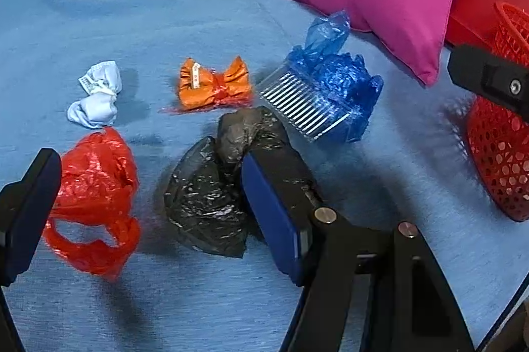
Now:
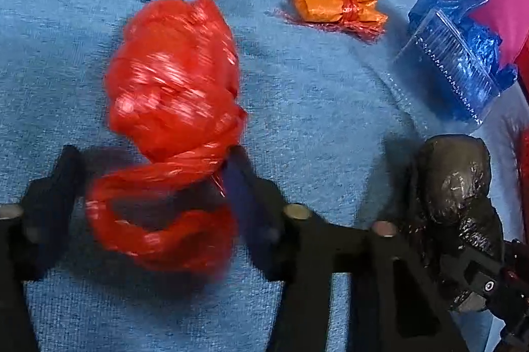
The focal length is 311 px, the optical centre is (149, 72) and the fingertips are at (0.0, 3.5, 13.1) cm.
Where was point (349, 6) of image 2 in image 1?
[217, 88]
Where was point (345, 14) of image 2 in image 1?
[215, 96]
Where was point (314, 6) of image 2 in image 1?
[186, 98]
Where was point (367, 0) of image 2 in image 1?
[236, 77]
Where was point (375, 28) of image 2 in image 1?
[243, 97]
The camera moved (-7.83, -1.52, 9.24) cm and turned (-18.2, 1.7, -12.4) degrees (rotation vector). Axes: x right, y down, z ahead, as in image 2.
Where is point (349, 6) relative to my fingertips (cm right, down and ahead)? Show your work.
In image 1: (217, 88)
Lens distortion: too large to triangulate
Depth by eye ≈ 17.8 cm
Right of the camera ≈ 13.7 cm
Down from the camera ≈ -4.6 cm
Offset = (right, down, depth) - fingertips = (13.7, -4.6, 17.8) - (0.0, 3.5, 13.1) = (13.7, -8.1, 4.7) cm
Would closing now pinch that exact spot? no
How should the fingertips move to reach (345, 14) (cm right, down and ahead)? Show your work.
In image 1: (215, 96)
Lens distortion: too large to triangulate
Depth by eye ≈ 17.8 cm
Right of the camera ≈ 13.3 cm
Down from the camera ≈ -3.9 cm
Offset = (right, down, depth) - fingertips = (13.3, -3.9, 17.8) - (0.0, 3.5, 13.1) = (13.3, -7.4, 4.7) cm
Would closing now pinch that exact spot? no
